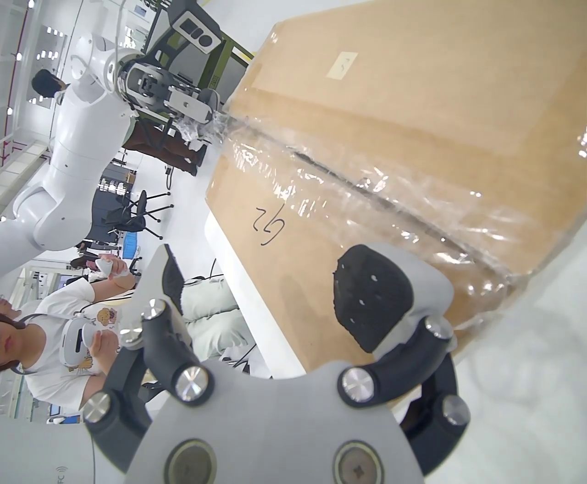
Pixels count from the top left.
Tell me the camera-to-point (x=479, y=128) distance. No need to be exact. Approximately 9 cm
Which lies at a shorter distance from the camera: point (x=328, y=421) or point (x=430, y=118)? Point (x=328, y=421)
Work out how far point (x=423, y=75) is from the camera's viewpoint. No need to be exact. Approximately 10 cm
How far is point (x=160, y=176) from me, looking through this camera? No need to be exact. Approximately 364 cm
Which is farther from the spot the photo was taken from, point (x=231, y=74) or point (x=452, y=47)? Point (x=231, y=74)
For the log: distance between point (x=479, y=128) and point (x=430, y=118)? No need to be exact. Approximately 2 cm
